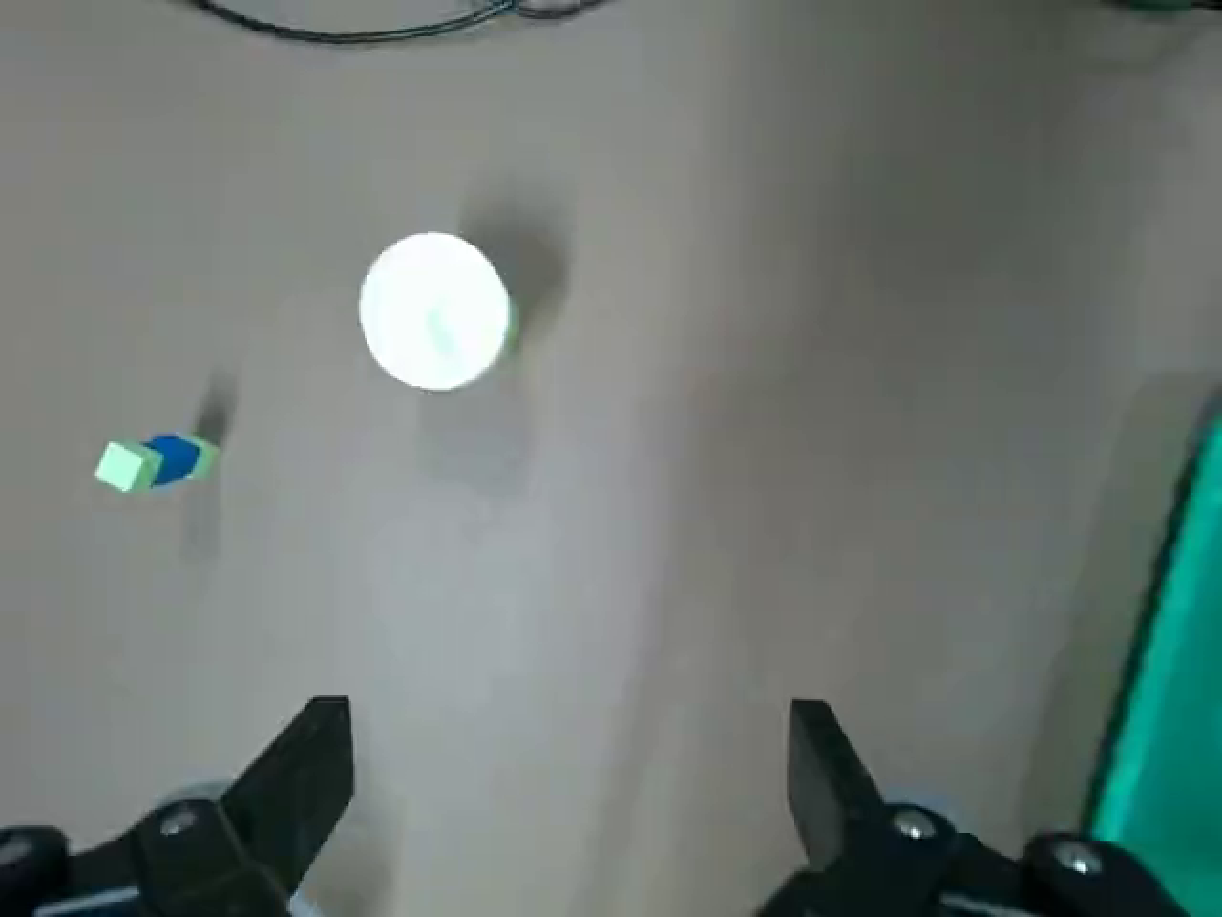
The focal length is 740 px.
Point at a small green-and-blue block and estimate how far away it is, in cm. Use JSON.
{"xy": [155, 465], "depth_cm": 41.3}
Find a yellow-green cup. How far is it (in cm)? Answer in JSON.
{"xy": [436, 312], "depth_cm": 36.6}
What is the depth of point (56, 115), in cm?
44.9
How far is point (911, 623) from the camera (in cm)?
46.1
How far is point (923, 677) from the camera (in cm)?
46.5
